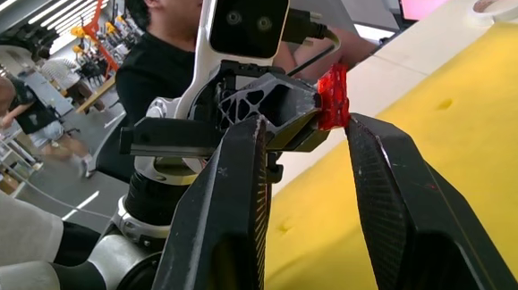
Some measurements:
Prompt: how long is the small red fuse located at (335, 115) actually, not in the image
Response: 1.8 cm

